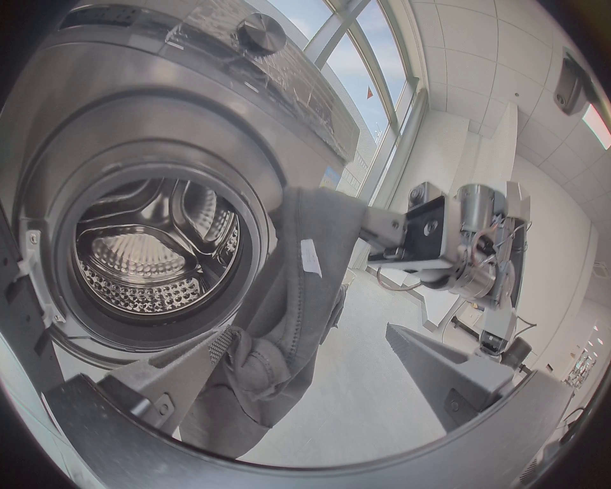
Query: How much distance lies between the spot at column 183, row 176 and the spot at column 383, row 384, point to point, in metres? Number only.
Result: 1.085
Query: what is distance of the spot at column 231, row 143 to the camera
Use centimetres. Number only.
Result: 17.1
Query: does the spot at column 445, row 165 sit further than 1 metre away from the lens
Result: Yes
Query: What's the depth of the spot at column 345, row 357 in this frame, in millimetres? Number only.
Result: 767
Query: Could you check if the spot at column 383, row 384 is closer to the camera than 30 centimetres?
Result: No
